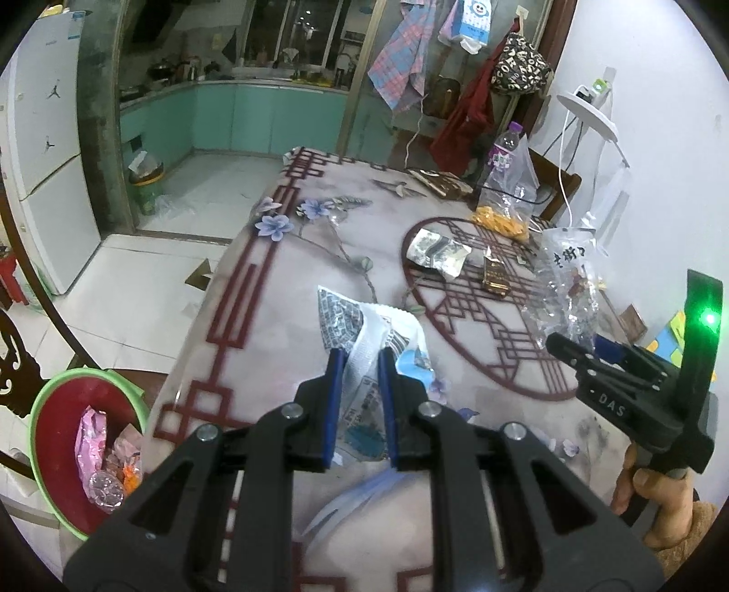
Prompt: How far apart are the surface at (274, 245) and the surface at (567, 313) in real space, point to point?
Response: 35.8 centimeters

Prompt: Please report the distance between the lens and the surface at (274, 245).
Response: 37.3 centimeters

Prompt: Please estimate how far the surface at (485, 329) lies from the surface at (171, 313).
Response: 122.1 centimeters

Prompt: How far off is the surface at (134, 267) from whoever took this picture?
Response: 112.1 centimeters

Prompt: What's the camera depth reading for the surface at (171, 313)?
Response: 102.9 centimeters

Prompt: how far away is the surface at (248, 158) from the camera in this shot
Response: 228.6 centimeters

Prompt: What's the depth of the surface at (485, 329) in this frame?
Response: 35.9 centimeters

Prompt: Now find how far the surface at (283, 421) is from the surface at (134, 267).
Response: 159.8 centimeters

